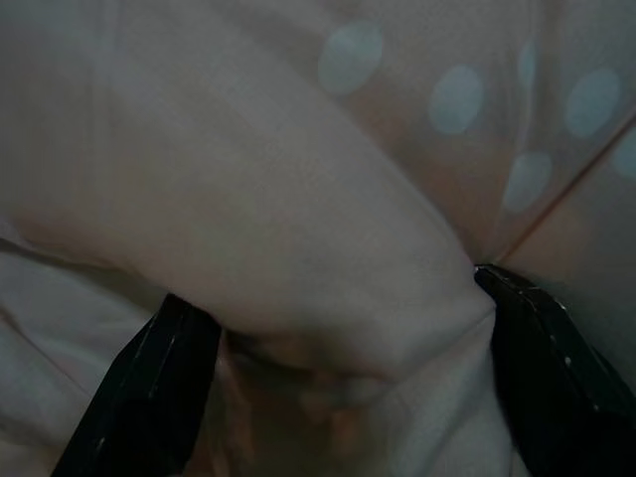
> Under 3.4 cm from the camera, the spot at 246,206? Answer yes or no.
No
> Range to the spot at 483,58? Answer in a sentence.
The scene depth at the spot at 483,58 is 7.9 cm.
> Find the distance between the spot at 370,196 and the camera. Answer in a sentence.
From the lens, the spot at 370,196 is about 7.3 cm away.
